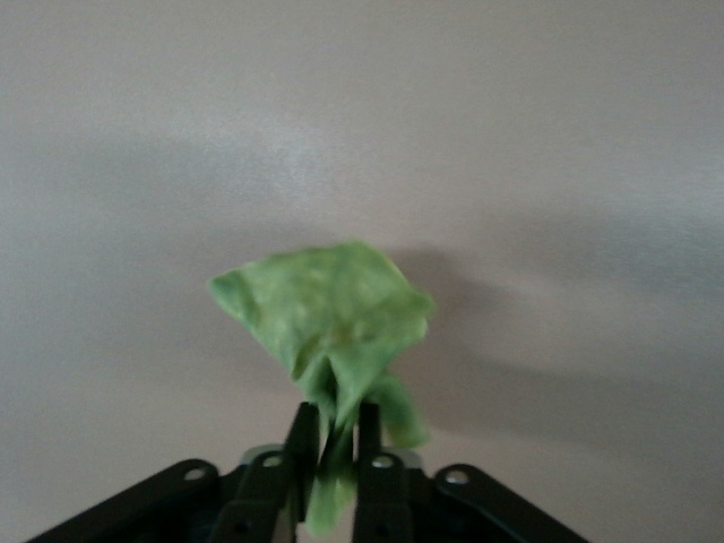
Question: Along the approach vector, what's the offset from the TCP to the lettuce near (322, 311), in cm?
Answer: 0.9 cm in the pointing direction.

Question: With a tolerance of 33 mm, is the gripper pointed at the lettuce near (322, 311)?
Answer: no

